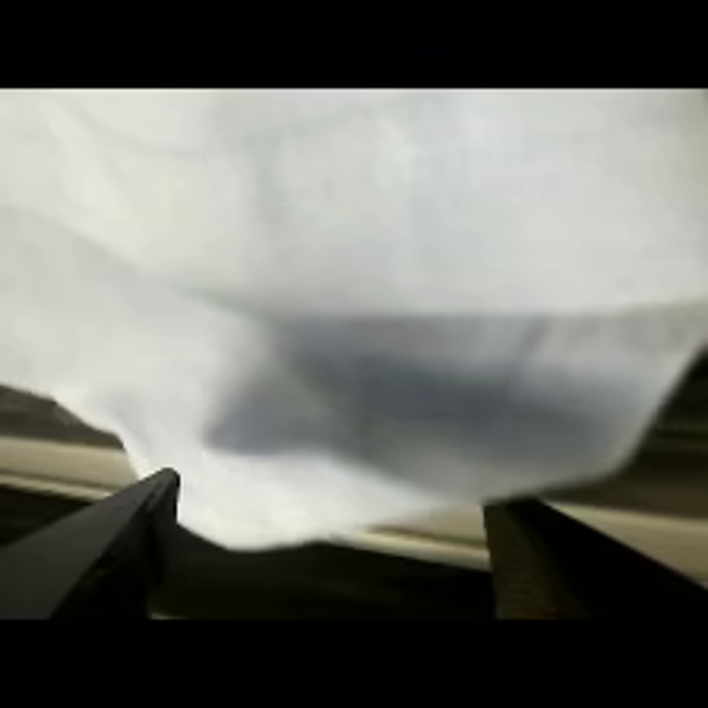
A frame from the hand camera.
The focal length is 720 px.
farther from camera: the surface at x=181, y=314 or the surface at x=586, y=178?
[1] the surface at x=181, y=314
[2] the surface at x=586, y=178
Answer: 1
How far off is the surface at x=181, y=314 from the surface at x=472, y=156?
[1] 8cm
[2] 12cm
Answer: 1
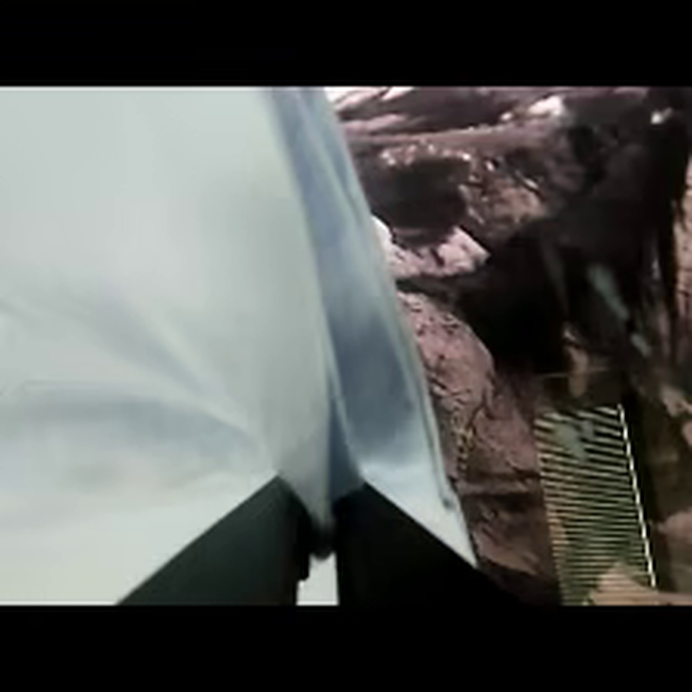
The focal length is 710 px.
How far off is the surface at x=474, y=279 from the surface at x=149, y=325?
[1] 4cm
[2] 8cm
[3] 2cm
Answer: 2
